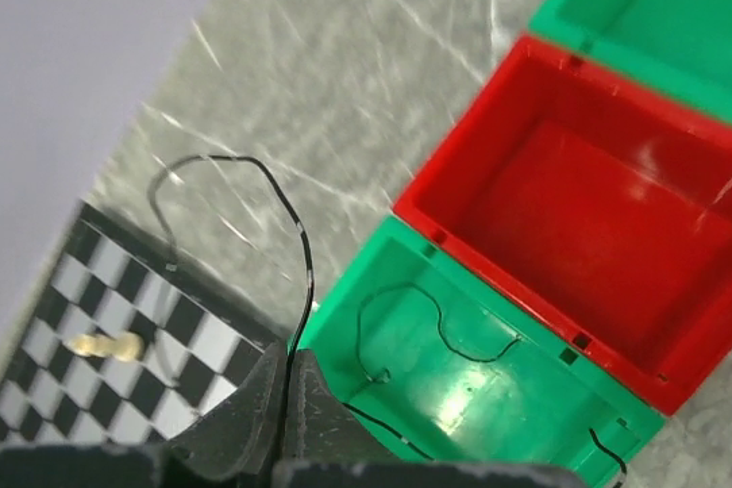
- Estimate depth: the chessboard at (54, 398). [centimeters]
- About 49.4 centimeters.
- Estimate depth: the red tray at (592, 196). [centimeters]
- About 32.7 centimeters.
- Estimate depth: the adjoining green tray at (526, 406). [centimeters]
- About 33.1 centimeters.
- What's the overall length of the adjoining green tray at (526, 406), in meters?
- Roughly 0.181 meters at its longest.
